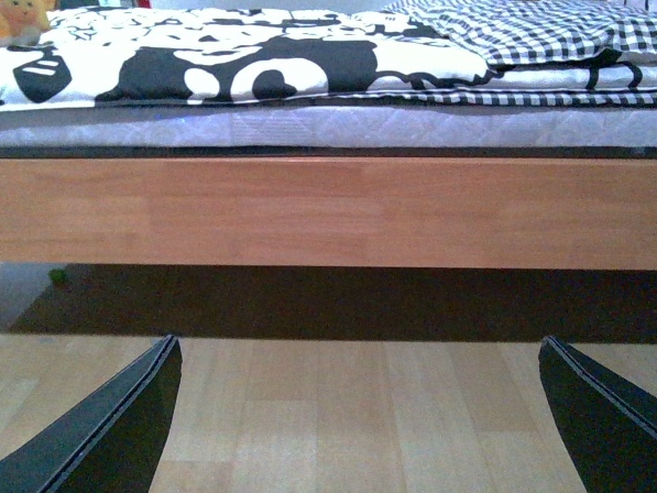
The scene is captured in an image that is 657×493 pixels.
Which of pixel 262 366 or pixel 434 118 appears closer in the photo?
pixel 434 118

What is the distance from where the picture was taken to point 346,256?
0.646 m

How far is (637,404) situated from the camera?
75 millimetres

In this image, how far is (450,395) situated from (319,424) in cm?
23.0

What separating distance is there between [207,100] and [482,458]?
2.106 feet

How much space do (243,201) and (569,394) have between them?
54.8 centimetres

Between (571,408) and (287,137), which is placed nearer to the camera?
(571,408)

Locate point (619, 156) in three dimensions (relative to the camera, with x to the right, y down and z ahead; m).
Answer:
(0.403, -0.124, 0.611)

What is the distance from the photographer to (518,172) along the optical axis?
0.586 meters

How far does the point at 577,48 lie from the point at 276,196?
0.449 metres

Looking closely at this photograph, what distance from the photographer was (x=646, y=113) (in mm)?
593

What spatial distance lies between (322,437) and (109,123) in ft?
1.821

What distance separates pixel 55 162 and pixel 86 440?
62.8 centimetres

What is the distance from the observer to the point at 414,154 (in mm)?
602

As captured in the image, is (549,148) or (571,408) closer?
(571,408)

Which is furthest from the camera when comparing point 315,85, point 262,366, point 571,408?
point 262,366

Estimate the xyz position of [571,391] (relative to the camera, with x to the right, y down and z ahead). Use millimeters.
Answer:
(49, 29, 88)

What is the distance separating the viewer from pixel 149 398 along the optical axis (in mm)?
82

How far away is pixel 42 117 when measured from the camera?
580mm

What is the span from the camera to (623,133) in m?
0.603

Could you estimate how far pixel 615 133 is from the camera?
603 mm

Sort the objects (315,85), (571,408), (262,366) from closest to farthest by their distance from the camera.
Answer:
(571,408) < (315,85) < (262,366)

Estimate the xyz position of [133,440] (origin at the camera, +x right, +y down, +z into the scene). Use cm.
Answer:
(-3.5, 3.5, 7.8)
